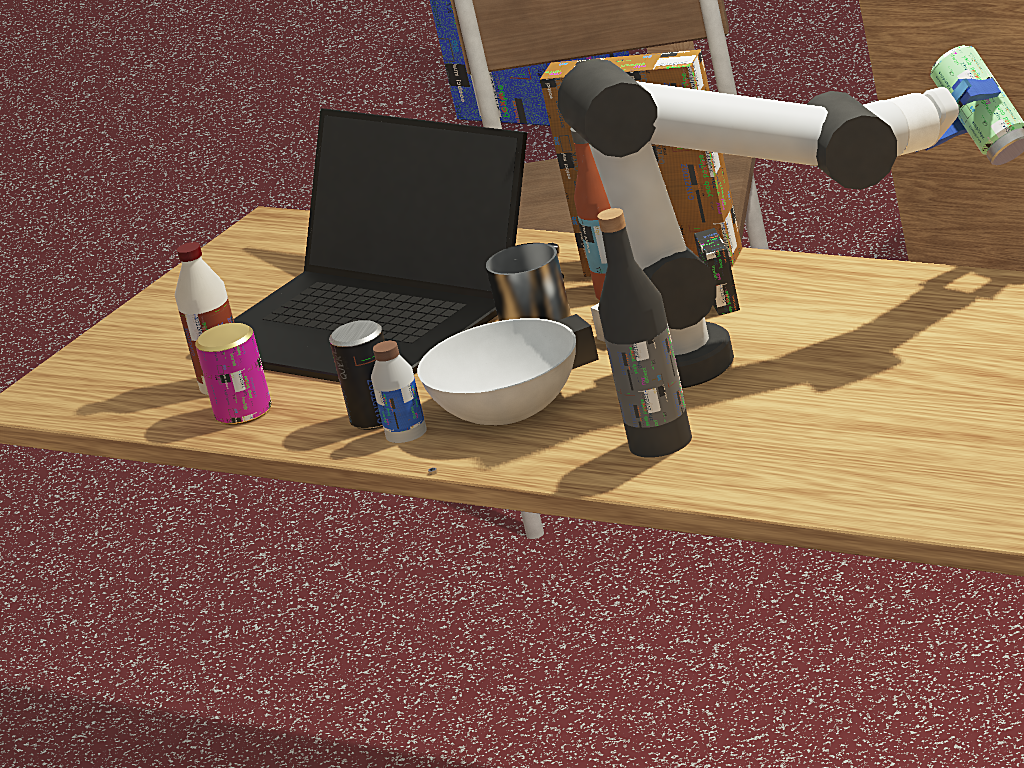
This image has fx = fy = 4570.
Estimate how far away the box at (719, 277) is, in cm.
575.3
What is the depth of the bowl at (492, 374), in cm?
553.2
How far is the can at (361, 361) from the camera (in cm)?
567.0
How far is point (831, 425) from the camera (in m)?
5.370
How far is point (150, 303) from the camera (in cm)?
613.0
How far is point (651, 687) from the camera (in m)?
6.629
